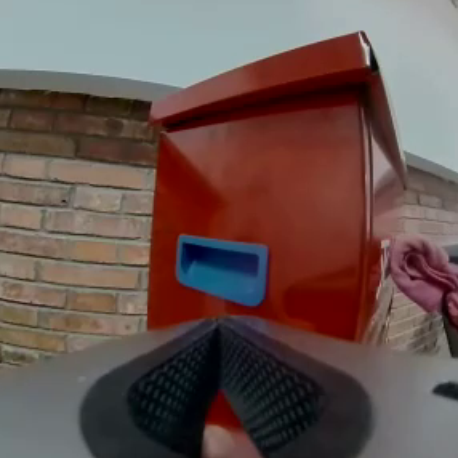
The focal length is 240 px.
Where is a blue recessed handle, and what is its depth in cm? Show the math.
Location: (221, 265)
Edge pixels: (217, 296), (224, 240)
Apparent size = sqrt((224 - 217)**2 + (296 - 240)**2) = 56 px
Actual size ~ 3.8 cm
Distance = focal length * actual size / apparent size = 240 * 3.8 / 56 = 16.3 cm
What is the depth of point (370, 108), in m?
0.115
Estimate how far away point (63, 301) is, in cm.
48.4
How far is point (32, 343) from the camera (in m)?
0.452
